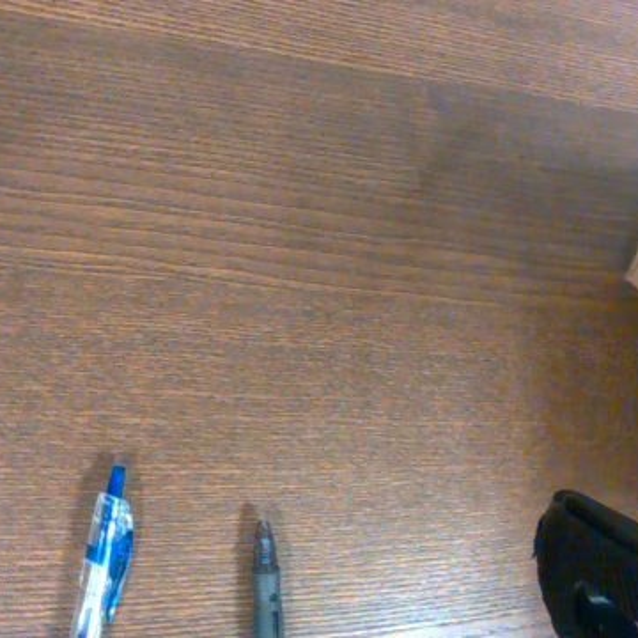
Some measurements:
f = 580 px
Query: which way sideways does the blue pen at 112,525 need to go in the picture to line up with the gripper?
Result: right
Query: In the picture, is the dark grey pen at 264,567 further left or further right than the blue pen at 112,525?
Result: right
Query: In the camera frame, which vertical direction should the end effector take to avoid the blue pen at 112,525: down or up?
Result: up
